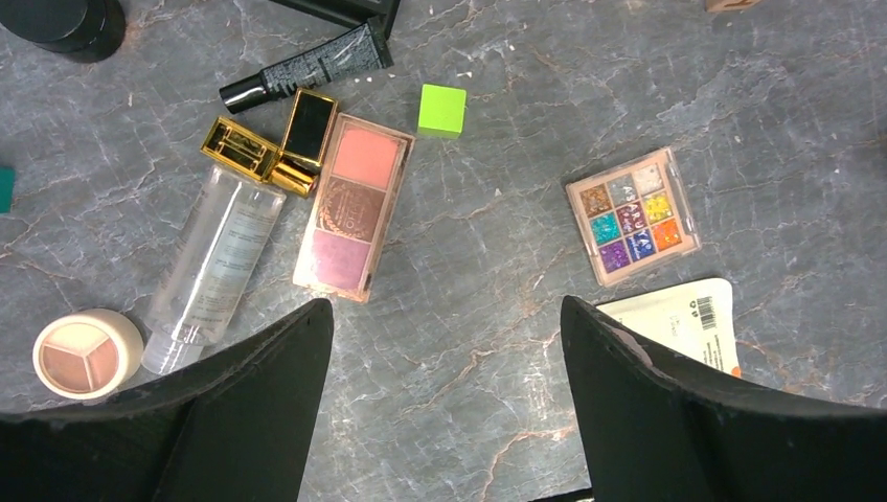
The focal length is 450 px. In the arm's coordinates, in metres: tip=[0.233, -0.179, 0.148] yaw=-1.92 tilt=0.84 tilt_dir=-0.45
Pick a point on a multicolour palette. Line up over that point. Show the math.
Multicolour palette: at (630, 201)
Where the gripper would land: (421, 271)
Error right in the image: about 0.133 m
Error up in the image: about 0.044 m
Image right, in the arm's axes = (cos(yaw), sin(yaw)) = (cos(-1.92), sin(-1.92)) = (-0.342, -0.940)
Image up, in the arm's axes = (-sin(yaw), cos(yaw)) = (0.940, -0.342)
Move = error right * image right + error up * image up = 0.133 * (-0.342, -0.940) + 0.044 * (0.940, -0.342) = (-0.004, -0.140) m
Goal = tip + move = (0.233, -0.179) + (-0.004, -0.140) = (0.229, -0.319) m
Distance to move = sqrt((-0.004)^2 + (-0.140)^2) = 0.140 m
Lined up already (within 0.02 m)? 0.140 >= 0.02, so no
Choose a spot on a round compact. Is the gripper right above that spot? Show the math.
Round compact: at (87, 345)
Where the gripper would land: (421, 271)
Error right in the image: about -0.190 m
Error up in the image: about -0.038 m
Image right, in the arm's axes = (cos(yaw), sin(yaw)) = (cos(-1.92), sin(-1.92)) = (-0.342, -0.940)
Image up, in the arm's axes = (-sin(yaw), cos(yaw)) = (0.940, -0.342)
Move = error right * image right + error up * image up = -0.190 * (-0.342, -0.940) + (-0.038) * (0.940, -0.342) = (0.029, 0.192) m
Goal = tip + move = (0.233, -0.179) + (0.029, 0.192) = (0.262, 0.013) m
Distance to move = sqrt(0.029^2 + 0.192^2) = 0.194 m
Lined up (within 0.02 m)? 0.194 >= 0.02, so no
